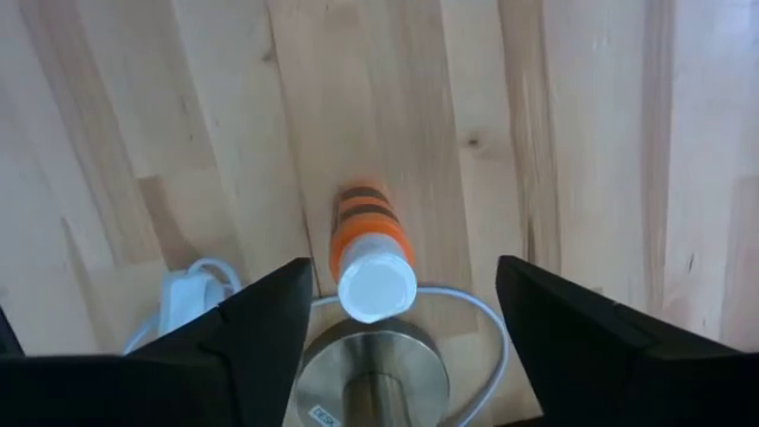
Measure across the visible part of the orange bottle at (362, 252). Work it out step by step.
Actual span ~ 3.4 cm
Endpoints: (329, 261), (409, 241)
Span in the image = sqrt((409 - 329)**2 + (261 - 241)**2) = 82 px
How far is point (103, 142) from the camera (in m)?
0.200
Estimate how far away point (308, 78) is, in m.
0.202
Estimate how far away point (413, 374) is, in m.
0.238
